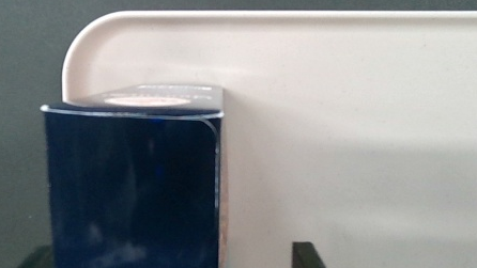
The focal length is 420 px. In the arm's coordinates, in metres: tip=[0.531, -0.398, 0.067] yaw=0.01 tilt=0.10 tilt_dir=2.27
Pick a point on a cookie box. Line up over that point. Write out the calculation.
Cookie box: pixel (134, 224)
Where the gripper would land: (171, 244)
Offset right in the picture ≈ 0.001 m
Offset up in the picture ≈ 0.032 m
Picture right, in the arm's axes = (cos(yaw), sin(yaw)) = (cos(0.01), sin(0.01)) = (1.000, 0.010)
Picture up, in the arm's axes = (-sin(yaw), cos(yaw)) = (-0.010, 1.000)
Move = offset right · picture right + offset up · picture up = 0.001 · (1.000, 0.010) + 0.032 · (-0.010, 1.000) = (0.001, 0.032) m
Target = tip + move = (0.531, -0.398) + (0.001, 0.032) = (0.532, -0.366) m
Distance to move = √(0.001² + 0.032²) = 0.032 m
Lined up to begin with (within 0.02 m)? 0.032 ≥ 0.02, so no
